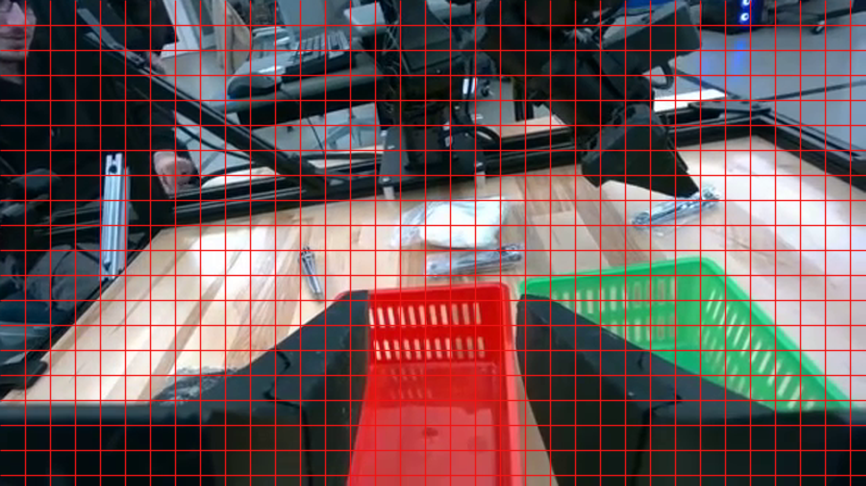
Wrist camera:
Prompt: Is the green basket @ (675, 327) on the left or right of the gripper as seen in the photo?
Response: Right.

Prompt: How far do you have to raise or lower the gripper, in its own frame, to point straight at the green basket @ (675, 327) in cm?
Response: 10.5 cm down.

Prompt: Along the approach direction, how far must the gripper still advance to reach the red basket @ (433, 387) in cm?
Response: 15.7 cm.

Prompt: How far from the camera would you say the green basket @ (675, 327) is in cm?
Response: 29.2 cm.

